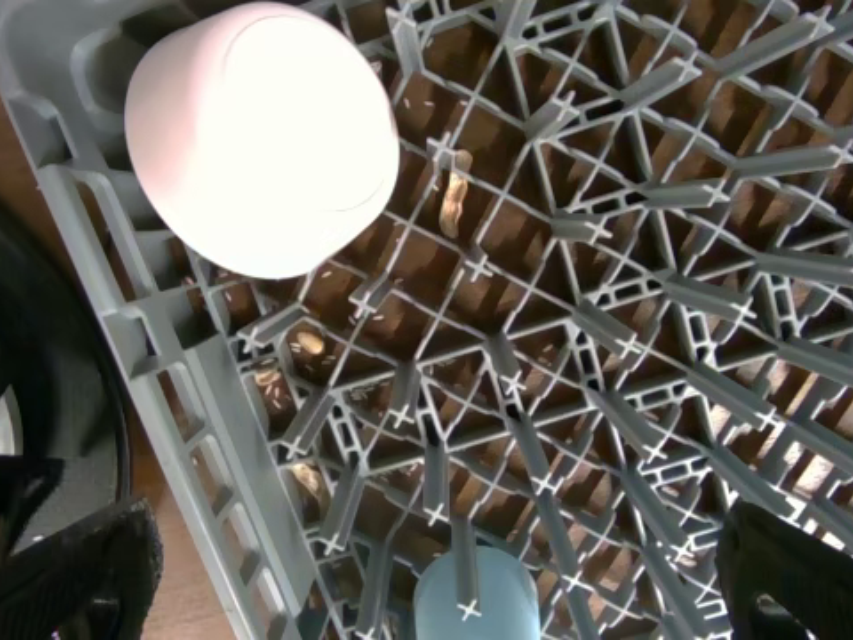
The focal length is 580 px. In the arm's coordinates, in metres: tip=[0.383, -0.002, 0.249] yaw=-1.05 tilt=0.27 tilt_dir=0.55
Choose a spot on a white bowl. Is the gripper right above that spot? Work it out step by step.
White bowl: at (263, 148)
Where the gripper would land: (436, 314)
Gap right in the picture ≈ -0.067 m
Gap up in the picture ≈ 0.079 m
Picture right, in the arm's axes = (cos(yaw), sin(yaw)) = (cos(-1.05), sin(-1.05)) = (0.498, -0.867)
Picture up, in the arm's axes = (-sin(yaw), cos(yaw)) = (0.867, 0.498)
Move = gap right × picture right + gap up × picture up = -0.067 × (0.498, -0.867) + 0.079 × (0.867, 0.498) = (0.035, 0.097) m
Goal = tip + move = (0.383, -0.002) + (0.035, 0.097) = (0.418, 0.095) m
Distance to move = √(0.035² + 0.097²) = 0.103 m
Lined up (within 0.02 m)? 0.103 ≥ 0.02, so no
